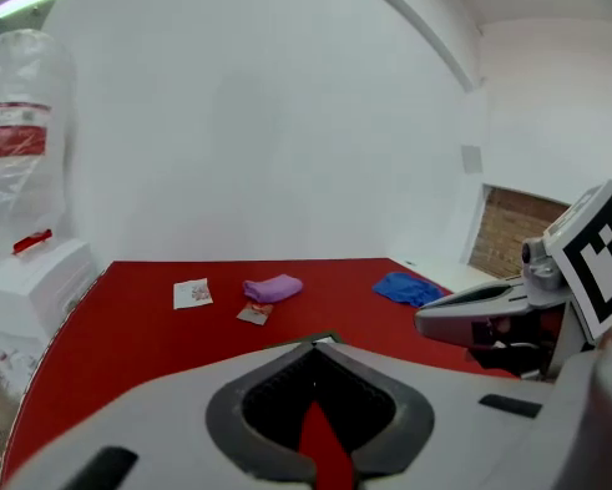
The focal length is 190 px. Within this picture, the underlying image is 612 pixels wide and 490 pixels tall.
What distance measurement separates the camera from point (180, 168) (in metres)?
0.465

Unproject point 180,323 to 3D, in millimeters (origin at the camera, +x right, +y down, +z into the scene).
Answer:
(-246, 151, 312)

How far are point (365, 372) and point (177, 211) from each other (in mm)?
611

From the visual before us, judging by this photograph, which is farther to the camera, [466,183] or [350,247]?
[466,183]

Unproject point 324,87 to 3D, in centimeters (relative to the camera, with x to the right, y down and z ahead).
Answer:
(6.2, -56.0, 55.9)

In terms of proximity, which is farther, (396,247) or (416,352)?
(396,247)

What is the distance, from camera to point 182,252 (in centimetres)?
53.6

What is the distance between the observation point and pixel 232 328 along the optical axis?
335 mm

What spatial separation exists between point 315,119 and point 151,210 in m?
0.601

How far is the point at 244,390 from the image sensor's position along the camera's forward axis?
0.183 ft

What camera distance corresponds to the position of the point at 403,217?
94.9cm

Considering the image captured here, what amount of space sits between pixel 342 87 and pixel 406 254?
946mm

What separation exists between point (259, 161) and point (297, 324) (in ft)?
1.595

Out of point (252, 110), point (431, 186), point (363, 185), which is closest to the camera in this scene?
point (252, 110)

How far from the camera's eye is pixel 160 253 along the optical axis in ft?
1.652

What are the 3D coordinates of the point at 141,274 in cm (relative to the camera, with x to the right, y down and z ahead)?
(-45.2, 7.8, 42.0)

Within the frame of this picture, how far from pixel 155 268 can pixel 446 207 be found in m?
1.639

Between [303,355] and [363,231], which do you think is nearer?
[303,355]

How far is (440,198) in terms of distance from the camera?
1.080 metres

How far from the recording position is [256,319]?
14.56 inches

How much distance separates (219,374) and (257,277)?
0.495m

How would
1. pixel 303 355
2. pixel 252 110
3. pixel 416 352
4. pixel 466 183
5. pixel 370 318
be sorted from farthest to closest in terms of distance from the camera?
1. pixel 466 183
2. pixel 252 110
3. pixel 370 318
4. pixel 416 352
5. pixel 303 355

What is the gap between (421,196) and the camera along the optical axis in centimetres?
97.4
